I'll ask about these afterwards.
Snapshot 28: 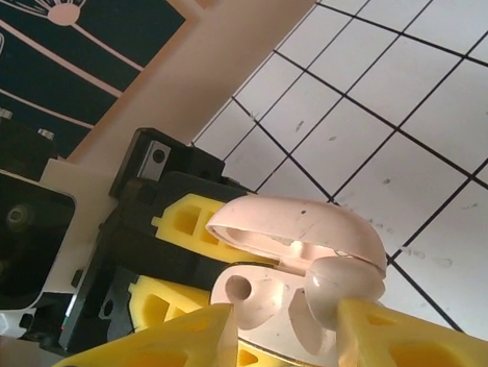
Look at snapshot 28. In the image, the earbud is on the right.
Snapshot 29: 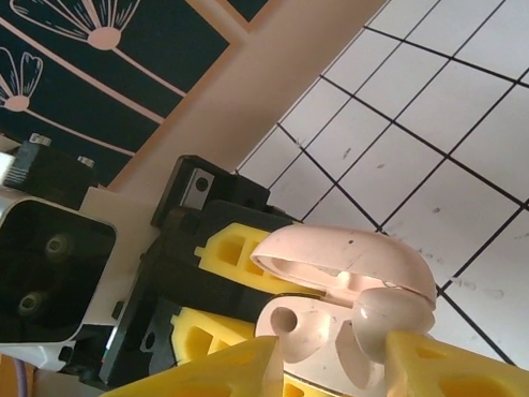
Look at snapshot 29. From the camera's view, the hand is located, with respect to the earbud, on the left.
